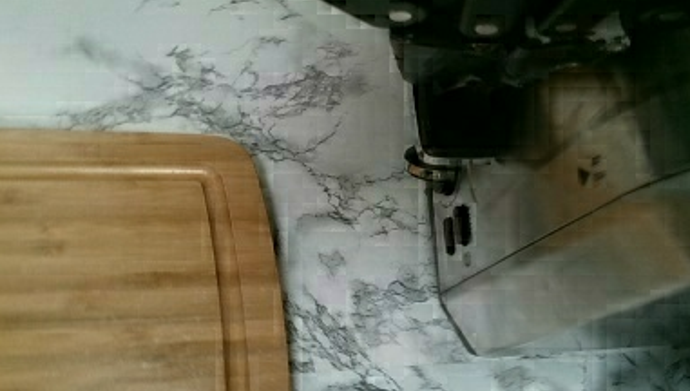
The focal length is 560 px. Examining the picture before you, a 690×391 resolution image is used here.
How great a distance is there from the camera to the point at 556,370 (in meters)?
0.268

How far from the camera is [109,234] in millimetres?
242

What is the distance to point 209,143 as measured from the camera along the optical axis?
263 mm

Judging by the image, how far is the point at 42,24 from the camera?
11.51 inches

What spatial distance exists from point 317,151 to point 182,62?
0.085m

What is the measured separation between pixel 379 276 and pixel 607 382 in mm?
123

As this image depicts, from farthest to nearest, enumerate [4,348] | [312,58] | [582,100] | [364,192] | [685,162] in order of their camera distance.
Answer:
[312,58], [364,192], [4,348], [582,100], [685,162]

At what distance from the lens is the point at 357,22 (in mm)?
320

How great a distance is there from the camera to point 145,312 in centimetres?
23.3

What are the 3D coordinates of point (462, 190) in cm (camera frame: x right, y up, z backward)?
(4.7, 0.2, -22.3)

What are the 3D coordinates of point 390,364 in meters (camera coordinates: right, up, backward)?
(0.021, -0.078, -0.257)

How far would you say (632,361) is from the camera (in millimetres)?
275

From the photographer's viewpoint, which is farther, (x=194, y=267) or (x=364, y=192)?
(x=364, y=192)

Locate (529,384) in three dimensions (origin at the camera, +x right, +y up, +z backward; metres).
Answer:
(0.088, -0.090, -0.263)

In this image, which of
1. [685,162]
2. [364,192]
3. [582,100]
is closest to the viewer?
[685,162]

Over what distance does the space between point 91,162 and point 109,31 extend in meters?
0.084

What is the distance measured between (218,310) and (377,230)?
8.7 centimetres

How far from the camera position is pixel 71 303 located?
9.04 inches

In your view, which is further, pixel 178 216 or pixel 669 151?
pixel 178 216

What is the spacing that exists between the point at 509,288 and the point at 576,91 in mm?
73

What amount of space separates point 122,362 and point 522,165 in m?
0.170

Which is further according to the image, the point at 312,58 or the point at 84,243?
the point at 312,58

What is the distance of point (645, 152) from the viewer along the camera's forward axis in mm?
128
